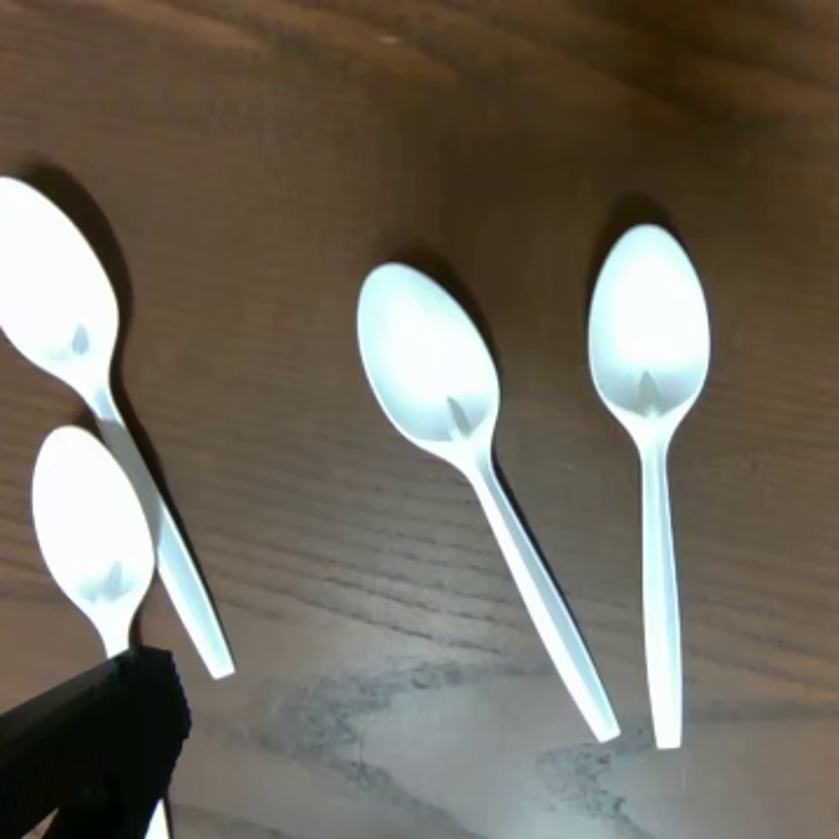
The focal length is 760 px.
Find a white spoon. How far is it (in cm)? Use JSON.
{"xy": [87, 510], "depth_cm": 23.6}
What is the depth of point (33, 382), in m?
0.243
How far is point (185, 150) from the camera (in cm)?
24.0
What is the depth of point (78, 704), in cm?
7.6
